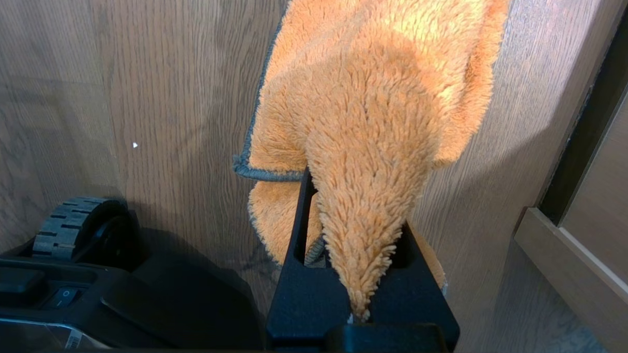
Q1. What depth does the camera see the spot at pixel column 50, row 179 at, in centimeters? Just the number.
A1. 50.9

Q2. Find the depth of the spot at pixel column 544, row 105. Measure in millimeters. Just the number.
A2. 412

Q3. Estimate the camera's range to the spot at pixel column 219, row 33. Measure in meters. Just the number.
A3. 0.396

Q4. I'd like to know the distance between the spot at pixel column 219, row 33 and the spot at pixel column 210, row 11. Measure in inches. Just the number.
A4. 1.0

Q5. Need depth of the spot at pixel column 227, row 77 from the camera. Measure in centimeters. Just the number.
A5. 41.8

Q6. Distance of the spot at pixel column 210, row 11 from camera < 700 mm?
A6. yes

